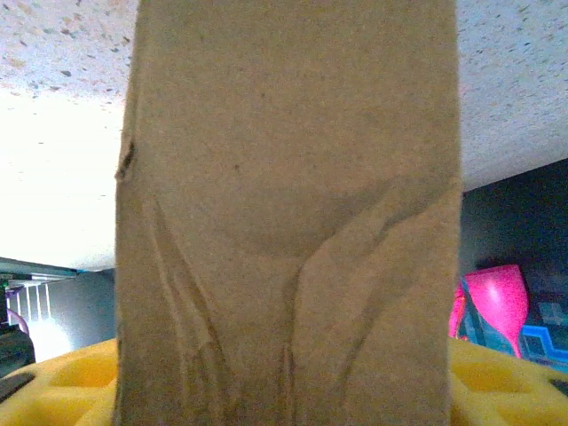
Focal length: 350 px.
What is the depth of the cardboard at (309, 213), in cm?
6.3
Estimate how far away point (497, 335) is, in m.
0.624
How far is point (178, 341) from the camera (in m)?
0.060
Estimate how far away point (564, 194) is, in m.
0.485
